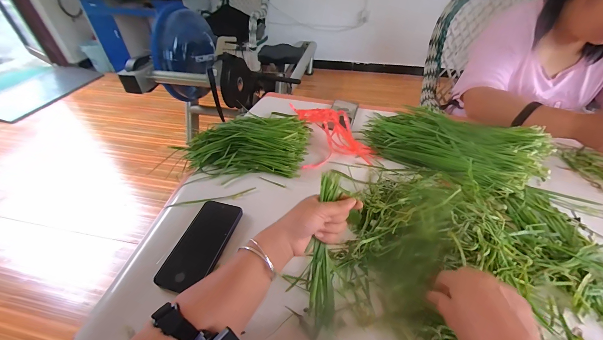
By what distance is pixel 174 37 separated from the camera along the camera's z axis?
51.59 inches

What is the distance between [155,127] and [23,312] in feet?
3.64

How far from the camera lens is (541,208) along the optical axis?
495 millimetres

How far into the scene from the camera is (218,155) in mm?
569

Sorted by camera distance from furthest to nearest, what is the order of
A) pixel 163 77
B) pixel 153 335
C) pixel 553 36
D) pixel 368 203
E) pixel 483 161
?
pixel 163 77 > pixel 553 36 > pixel 483 161 > pixel 368 203 > pixel 153 335

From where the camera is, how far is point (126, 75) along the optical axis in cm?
114.8

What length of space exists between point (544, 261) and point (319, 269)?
0.35 metres

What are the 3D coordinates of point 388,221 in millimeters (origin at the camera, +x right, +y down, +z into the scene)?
(140, 84, 417)

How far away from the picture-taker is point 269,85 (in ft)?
6.13

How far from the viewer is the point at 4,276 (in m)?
1.10

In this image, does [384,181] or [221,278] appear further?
[384,181]

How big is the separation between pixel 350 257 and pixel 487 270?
19.5cm

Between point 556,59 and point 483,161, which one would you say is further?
point 556,59

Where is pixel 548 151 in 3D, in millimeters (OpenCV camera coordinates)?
(500, -38, 523)

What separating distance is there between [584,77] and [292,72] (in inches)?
71.85

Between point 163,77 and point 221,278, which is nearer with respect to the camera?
point 221,278

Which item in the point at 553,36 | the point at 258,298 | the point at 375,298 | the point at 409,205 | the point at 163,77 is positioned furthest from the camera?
the point at 163,77

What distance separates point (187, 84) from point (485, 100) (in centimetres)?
136.7

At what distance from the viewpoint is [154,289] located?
0.38 meters

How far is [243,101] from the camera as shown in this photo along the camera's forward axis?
134.7 cm

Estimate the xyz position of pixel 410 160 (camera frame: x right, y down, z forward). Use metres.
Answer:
(0.249, -0.021, 0.590)

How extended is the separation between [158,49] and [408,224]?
138.8 cm

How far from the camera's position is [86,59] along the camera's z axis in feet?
7.10
